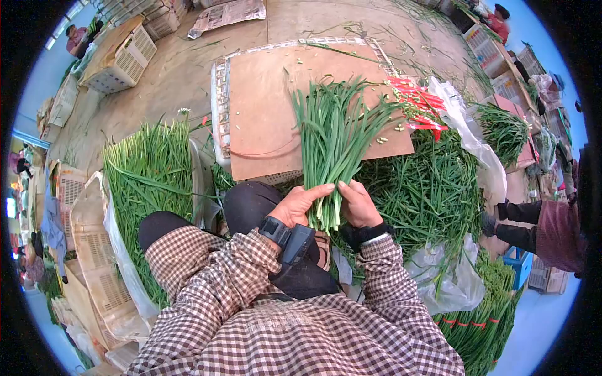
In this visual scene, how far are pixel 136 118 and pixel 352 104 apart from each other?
1267 mm

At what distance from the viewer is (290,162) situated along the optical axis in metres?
0.425

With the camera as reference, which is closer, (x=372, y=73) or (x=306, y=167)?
(x=306, y=167)

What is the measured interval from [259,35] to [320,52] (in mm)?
777

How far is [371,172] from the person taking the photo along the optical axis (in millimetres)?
633

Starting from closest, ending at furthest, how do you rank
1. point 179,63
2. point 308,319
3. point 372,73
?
1. point 308,319
2. point 372,73
3. point 179,63

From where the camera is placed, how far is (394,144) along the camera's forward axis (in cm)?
43.5

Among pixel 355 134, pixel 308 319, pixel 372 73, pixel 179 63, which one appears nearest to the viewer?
pixel 308 319

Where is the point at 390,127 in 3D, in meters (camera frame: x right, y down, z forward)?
(0.236, -0.169, 0.442)

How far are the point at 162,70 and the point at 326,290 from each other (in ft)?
4.891

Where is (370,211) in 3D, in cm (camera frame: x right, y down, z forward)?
(13.2, 3.6, 34.1)

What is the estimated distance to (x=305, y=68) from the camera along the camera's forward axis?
0.455 meters

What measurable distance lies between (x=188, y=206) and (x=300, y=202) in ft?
1.201

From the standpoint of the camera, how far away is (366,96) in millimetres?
446

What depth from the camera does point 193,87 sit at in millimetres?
854

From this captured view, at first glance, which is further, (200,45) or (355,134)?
(200,45)

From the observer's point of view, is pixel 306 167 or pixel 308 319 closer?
pixel 308 319

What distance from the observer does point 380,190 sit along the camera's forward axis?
2.003 ft

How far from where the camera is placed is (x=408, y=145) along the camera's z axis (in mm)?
436

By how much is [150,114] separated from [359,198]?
4.005ft

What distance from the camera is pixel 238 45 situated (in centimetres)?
88.1

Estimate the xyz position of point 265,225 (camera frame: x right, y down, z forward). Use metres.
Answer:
(-0.057, 0.054, 0.315)

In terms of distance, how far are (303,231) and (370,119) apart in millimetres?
321
